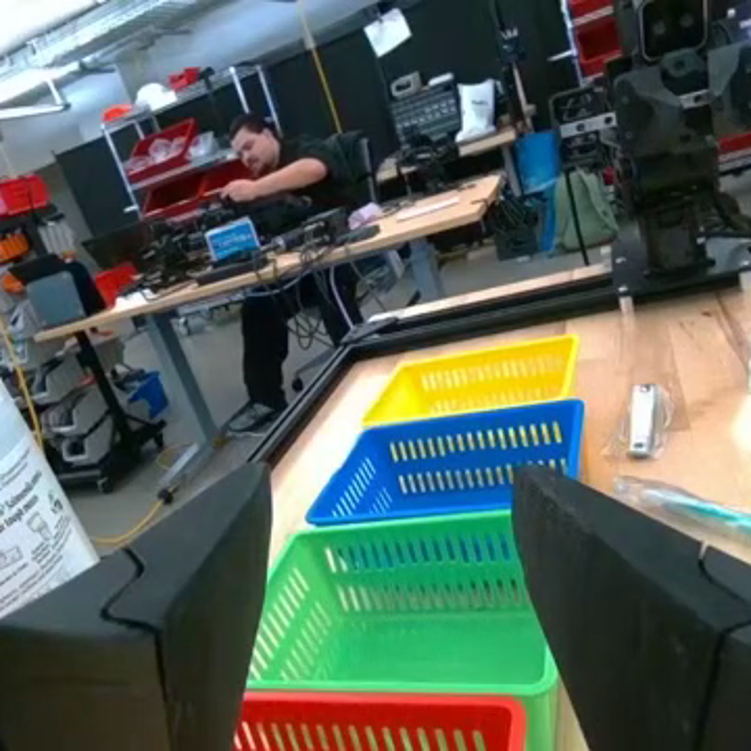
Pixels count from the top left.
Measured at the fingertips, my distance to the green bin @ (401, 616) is 28 cm.
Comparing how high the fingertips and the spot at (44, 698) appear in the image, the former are higher.
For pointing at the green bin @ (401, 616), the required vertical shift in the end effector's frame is down.
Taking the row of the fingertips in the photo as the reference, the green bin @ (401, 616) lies below it.
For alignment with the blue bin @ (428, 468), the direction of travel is right.
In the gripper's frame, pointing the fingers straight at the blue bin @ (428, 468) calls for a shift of 5 cm right and 16 cm down.
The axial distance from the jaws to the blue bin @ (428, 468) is 33 cm.
